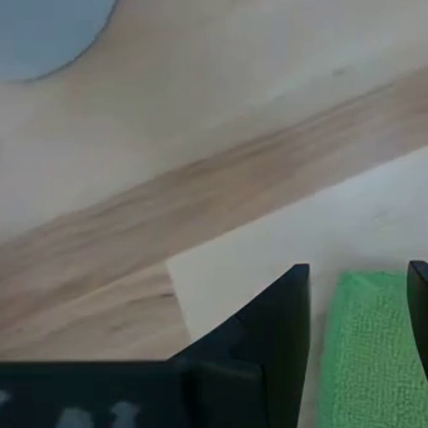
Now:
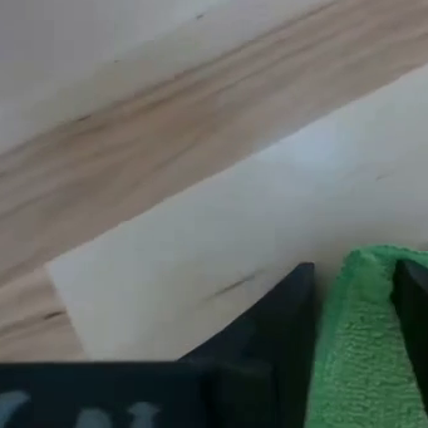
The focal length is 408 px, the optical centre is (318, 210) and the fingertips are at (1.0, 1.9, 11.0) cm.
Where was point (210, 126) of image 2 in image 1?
[284, 175]
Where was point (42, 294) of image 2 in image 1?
[163, 280]
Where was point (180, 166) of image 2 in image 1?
[261, 201]
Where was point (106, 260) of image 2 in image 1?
[205, 263]
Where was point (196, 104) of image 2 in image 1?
[275, 160]
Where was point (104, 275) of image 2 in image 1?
[203, 273]
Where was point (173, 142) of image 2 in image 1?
[257, 185]
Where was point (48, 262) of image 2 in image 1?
[168, 261]
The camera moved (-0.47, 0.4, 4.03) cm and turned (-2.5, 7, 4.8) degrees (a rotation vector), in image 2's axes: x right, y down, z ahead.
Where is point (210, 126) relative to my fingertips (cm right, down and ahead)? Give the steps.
Match in image 1: (284, 175)
Lens distortion: small
With the camera's turn undone = (284, 175) rotated by (2.5, -7, -4.8) degrees = (229, 161)
Parallax in y = 161 − 126 = 35 px
Pixels from centre = 161 − 210 = -49 px
Depth = (focal length × move down − pixels from centre × move ahead) / parallax = (408 × 0.4 − (-49) × 4.03) / 35 = (163.2 − (-197.47)) / 35 = 360.67 / 35 = 10.3 cm
Right of the camera = (x − centre x) × depth / focal length = (210 − 318) × 10.3 / 408 = -2.7 cm
Down from the camera = (y − centre y) × depth / focal length = (126 − 210) × 10.3 / 408 = -2.1 cm
Offset = (right, down, depth) − fingertips = (-2.7, -2.1, 10.3) − (1.0, 1.9, 11.0) = (-3.7, -4.0, -0.7) cm
Between the fingers? no
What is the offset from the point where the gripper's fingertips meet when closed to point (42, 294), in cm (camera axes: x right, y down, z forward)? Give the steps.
Match in image 1: (163, 280)
Lens distortion: small
With the camera's turn undone = (163, 280) rotated by (2.5, -7, -4.8) degrees = (110, 281)
Parallax in x = 110 − 42 = 68 px
Pixels from centre = 110 − 318 = -208 px
Depth = (focal length × move right − pixels from centre × move ahead) / parallax = (408 × (-0.47) − (-208) × 4.03) / 68 = (-191.76 − (-838.24)) / 68 = 646.48 / 68 = 9.5 cm
Right of the camera = (x − centre x) × depth / focal length = (42 − 318) × 9.5 / 408 = -6.4 cm
Down from the camera = (y − centre y) × depth / focal length = (294 − 210) × 9.5 / 408 = 2.0 cm
Offset = (right, down, depth) − fingertips = (-6.4, 2.0, 9.5) − (1.0, 1.9, 11.0) = (-7.4, 0.1, -1.5) cm
Between the fingers? no
